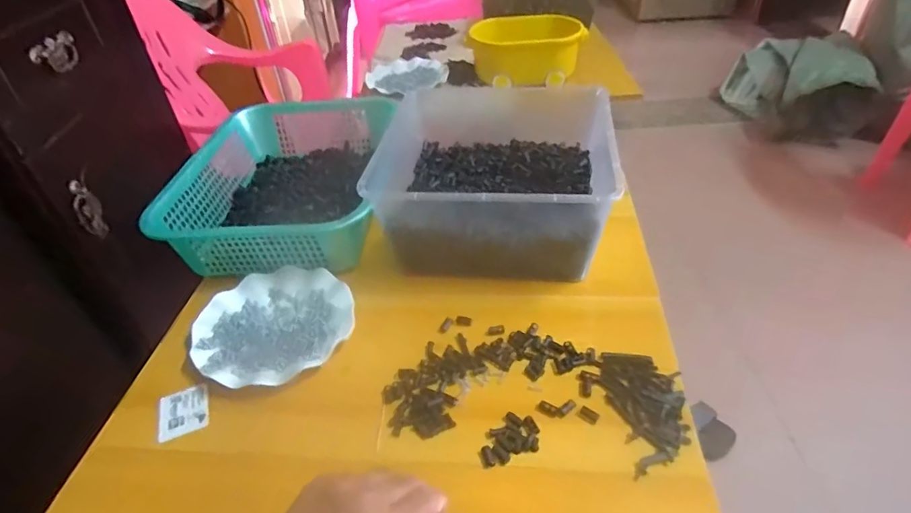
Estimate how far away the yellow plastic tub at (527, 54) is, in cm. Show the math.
Endpoints: (467, 39), (588, 33)
Physical size ≈ 25.4 cm
Apparent size = √((588 − 467)² + (39 − 33)²) = 121 px
Focal length ≈ 530 px
Distance = focal length × physical size / apparent size = 530 × 25.4 / 121 = 111.3 cm
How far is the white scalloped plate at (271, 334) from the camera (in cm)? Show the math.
Endpoints: (194, 368), (349, 288)
Physical size ≈ 20.9 cm
Apparent size = √((349 − 194)² + (368 − 288)²) = 174 px
Distance = focal length × physical size / apparent size = 530 × 20.9 / 174 = 63.7 cm
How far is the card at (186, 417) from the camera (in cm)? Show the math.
Endpoints: (204, 384), (158, 442)
Physical size ≈ 7.9 cm
Apparent size = √((204 − 158)² + (442 − 384)²) = 74 px
Distance = focal length × physical size / apparent size = 530 × 7.9 / 74 = 56.6 cm
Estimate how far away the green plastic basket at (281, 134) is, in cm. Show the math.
Endpoints: (138, 220), (372, 209)
Physical size ≈ 35.9 cm
Apparent size = √((372 − 138)² + (220 − 209)²) = 234 px
Distance = focal length × physical size / apparent size = 530 × 35.9 / 234 = 81.3 cm
